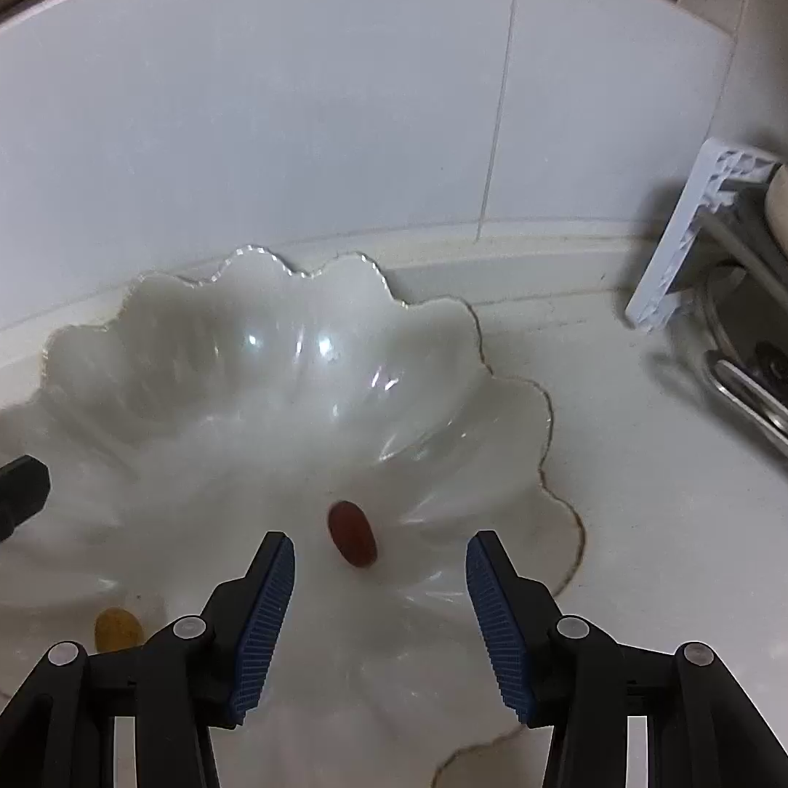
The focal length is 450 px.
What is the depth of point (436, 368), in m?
0.22
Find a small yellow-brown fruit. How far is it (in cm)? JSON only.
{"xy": [116, 629], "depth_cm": 16.8}
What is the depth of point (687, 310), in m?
0.30
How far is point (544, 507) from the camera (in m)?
0.17
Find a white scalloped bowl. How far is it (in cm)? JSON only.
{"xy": [241, 328], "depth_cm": 24.8}
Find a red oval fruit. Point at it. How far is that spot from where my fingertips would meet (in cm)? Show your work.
Where the fingertips would meet: at (384, 544), depth: about 12.9 cm
Red oval fruit: at (352, 534), depth: about 20.8 cm
Ahead = object depth - fingertip depth = 20.8 - 12.9 = 7.9 cm
Right of the fingertips: about -1.5 cm
Down from the fingertips: about 1.8 cm
Distance = sqrt(ahead^2 + right^2 + down^2) = sqrt(7.9^2 + (-1.5)^2 + 1.8^2) = 8.2 cm
